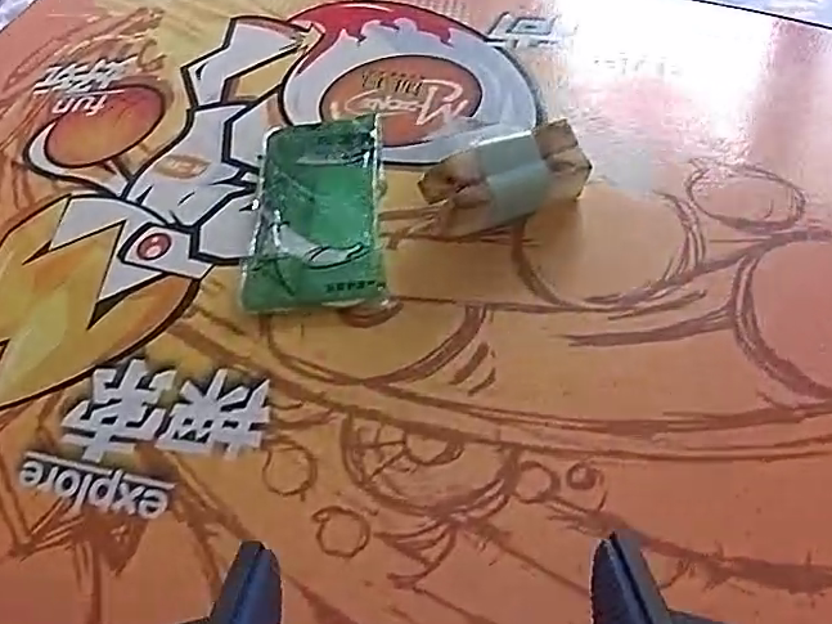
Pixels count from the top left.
I'd like to know the width of the green packet. Report lengths in mm. A rough figure will do.
around 41 mm
